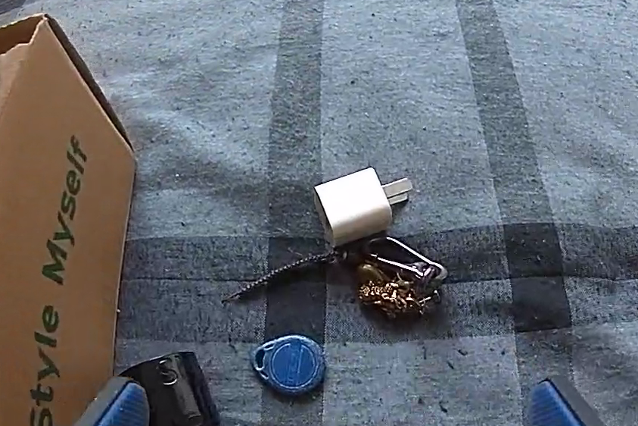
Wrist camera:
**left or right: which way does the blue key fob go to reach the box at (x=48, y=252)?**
Left.

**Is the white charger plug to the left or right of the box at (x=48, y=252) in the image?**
Right.

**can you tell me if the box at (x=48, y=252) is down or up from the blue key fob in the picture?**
Up.

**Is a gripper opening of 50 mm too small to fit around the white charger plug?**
No.

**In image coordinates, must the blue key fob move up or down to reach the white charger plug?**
Up.

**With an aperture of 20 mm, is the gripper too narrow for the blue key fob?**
Yes.

